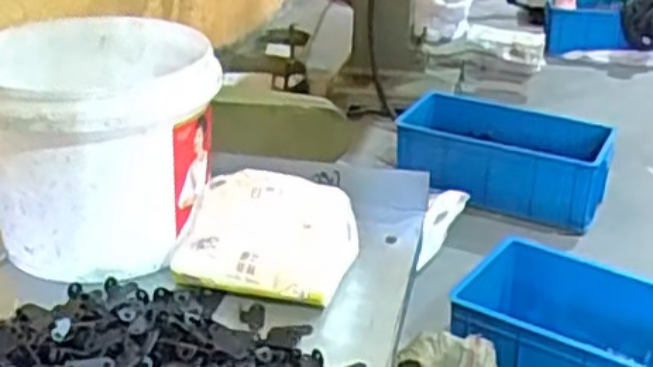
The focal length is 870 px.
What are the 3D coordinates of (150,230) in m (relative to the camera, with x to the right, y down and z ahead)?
(-0.133, 0.036, 0.670)

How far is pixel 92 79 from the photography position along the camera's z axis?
756mm

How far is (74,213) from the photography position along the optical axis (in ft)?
2.089

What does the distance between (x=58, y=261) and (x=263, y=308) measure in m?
0.159

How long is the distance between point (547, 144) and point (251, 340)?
212.2 cm

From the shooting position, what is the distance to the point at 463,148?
2.449m

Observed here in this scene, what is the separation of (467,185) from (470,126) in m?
0.263

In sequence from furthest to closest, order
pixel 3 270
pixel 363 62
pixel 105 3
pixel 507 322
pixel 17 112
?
pixel 363 62 > pixel 105 3 > pixel 507 322 > pixel 3 270 > pixel 17 112

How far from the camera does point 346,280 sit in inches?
26.26

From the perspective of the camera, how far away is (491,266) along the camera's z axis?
1878mm

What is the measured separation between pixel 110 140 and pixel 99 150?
0.037 feet

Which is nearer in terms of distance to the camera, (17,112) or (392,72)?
(17,112)

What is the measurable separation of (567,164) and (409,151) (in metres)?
0.448

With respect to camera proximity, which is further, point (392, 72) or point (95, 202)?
point (392, 72)

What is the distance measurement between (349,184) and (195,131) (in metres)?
0.166

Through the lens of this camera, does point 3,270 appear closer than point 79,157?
No

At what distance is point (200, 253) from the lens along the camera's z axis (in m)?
0.654

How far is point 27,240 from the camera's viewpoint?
65.7 centimetres

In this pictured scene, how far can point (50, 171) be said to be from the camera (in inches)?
24.34

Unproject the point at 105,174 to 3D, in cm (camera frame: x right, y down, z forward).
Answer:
(-15.6, -0.7, 62.6)

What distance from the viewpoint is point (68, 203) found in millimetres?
630

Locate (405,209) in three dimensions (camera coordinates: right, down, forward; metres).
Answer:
(0.070, 0.023, 0.769)

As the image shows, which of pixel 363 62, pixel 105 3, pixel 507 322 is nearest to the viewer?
pixel 507 322
